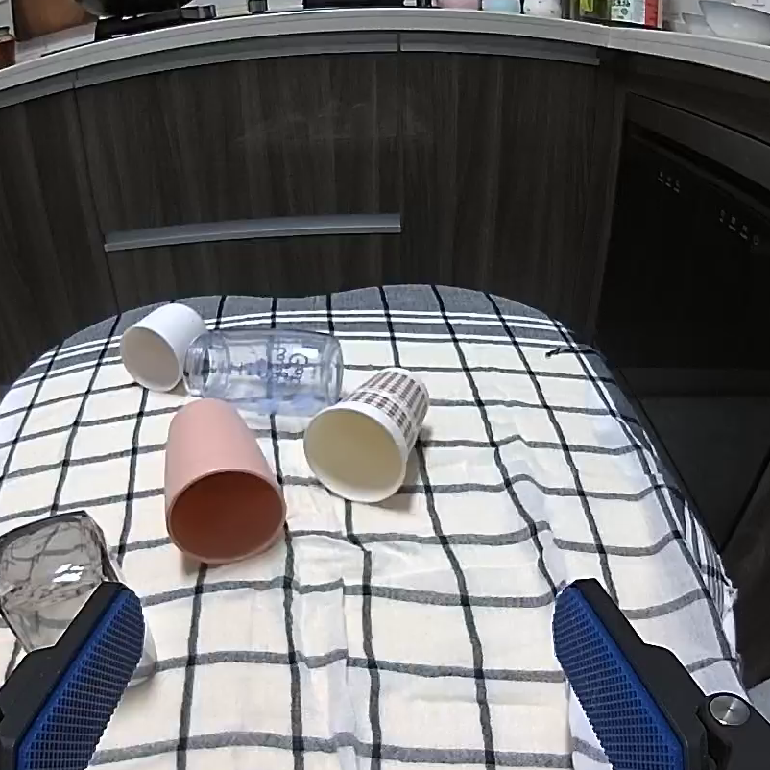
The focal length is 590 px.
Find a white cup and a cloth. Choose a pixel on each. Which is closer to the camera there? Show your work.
White cup: at (162, 344), depth ≈ 49.8 cm
Cloth: at (386, 681), depth ≈ 29.7 cm
Depths: 29.7 < 49.8
Answer: cloth
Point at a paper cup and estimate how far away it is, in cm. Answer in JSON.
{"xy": [367, 435], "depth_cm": 38.4}
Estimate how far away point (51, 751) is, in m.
0.068
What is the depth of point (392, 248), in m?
1.090
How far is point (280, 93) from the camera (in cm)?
90.8
